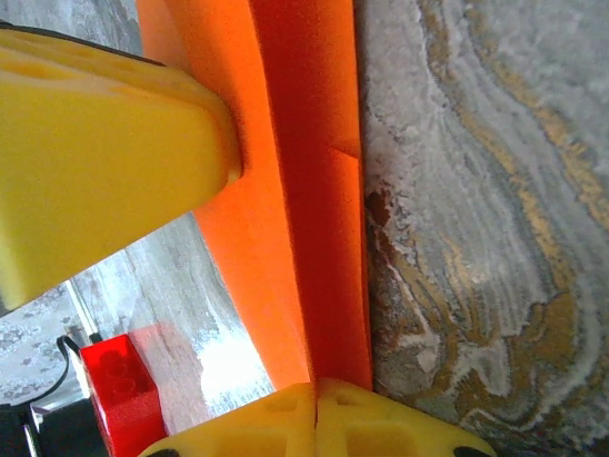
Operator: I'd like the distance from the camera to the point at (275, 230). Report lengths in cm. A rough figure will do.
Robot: 9 centimeters
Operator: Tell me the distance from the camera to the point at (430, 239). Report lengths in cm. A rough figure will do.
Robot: 6 centimeters
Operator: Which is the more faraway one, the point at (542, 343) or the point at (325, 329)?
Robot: The point at (325, 329)
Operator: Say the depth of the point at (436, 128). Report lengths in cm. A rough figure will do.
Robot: 6 centimeters
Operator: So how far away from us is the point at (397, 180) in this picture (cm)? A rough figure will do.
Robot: 7 centimeters
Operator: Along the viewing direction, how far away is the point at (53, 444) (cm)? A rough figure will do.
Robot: 37 centimeters
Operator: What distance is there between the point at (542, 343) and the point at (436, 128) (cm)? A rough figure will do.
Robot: 3 centimeters
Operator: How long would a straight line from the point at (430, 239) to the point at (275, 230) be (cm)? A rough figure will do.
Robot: 3 centimeters
